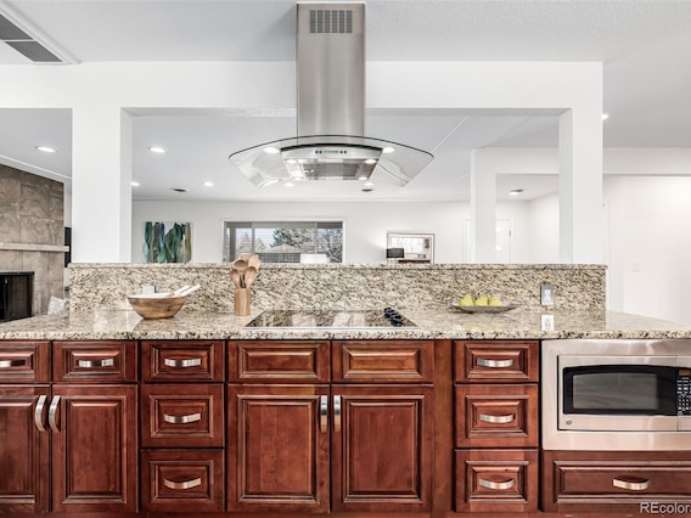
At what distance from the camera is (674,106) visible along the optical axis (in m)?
3.72

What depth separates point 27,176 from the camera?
19.1ft

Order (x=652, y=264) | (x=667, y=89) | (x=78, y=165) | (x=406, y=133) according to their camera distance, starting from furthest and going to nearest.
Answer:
(x=652, y=264) → (x=406, y=133) → (x=667, y=89) → (x=78, y=165)

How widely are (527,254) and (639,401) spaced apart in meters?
7.51

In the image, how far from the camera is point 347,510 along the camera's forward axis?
181 centimetres

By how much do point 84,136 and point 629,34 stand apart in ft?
9.97

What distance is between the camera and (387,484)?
181 cm

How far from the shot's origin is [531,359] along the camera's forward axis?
6.02 ft

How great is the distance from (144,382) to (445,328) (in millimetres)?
1230

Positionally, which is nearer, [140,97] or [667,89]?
[140,97]

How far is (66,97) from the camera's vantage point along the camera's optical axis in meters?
2.59

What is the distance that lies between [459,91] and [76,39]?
6.98ft

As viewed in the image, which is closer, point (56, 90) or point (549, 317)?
point (549, 317)

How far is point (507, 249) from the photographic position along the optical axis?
8.95 meters

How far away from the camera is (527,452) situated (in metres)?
1.84

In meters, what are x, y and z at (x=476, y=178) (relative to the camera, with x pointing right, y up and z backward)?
(1.36, 0.84, -4.78)

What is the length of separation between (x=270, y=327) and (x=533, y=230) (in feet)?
26.3

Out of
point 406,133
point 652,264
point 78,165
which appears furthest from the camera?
point 652,264

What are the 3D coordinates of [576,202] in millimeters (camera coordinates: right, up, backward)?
(1344, 331, -2698)

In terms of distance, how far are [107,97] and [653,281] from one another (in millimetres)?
6663

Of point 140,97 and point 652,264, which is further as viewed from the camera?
point 652,264

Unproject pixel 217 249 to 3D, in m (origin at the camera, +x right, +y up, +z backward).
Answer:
(-2.46, 0.17, -8.60)

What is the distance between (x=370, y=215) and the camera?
8.65 m
